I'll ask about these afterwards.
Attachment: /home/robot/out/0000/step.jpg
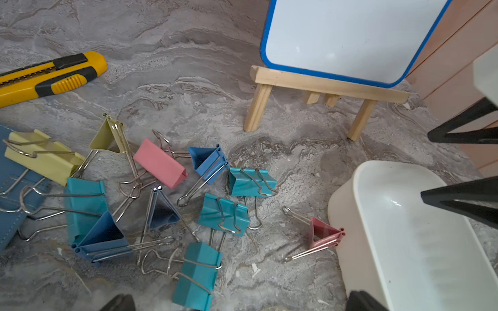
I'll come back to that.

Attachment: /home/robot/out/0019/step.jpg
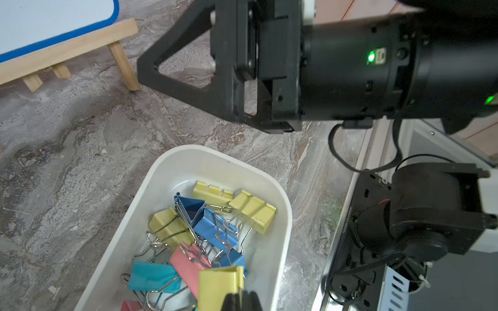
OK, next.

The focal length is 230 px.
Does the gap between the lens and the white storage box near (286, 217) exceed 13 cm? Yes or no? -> yes
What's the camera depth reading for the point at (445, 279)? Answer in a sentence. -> The point at (445, 279) lies at roughly 34.9 cm from the camera.
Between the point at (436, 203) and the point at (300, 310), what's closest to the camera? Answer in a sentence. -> Of the point at (436, 203) and the point at (300, 310), the one in front from the camera's view is the point at (436, 203).
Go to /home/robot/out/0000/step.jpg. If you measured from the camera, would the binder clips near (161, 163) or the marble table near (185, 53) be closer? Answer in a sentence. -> In the comparison between the binder clips near (161, 163) and the marble table near (185, 53), the closer to the camera is the binder clips.
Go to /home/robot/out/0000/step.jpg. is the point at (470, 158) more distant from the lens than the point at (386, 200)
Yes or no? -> yes
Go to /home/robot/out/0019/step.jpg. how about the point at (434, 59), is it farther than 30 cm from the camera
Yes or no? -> no
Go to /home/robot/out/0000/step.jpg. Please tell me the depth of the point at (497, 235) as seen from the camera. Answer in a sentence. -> The z-distance from the camera to the point at (497, 235) is 38.5 cm.
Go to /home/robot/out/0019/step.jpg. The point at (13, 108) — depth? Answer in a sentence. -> Along the camera's viewing axis, the point at (13, 108) is 28.1 cm out.
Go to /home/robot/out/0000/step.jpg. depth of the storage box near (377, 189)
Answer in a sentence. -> The storage box near (377, 189) is at a depth of 32.4 cm.
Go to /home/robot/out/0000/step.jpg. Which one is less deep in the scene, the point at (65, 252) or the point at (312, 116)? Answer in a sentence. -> Comparing the point at (65, 252) and the point at (312, 116), the smaller distance from the camera belongs to the point at (65, 252).
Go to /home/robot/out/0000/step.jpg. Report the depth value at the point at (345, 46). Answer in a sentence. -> The point at (345, 46) is at a depth of 26.6 cm.
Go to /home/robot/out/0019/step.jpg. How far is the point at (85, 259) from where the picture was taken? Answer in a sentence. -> Looking through the camera, the point at (85, 259) is about 23.3 cm away.
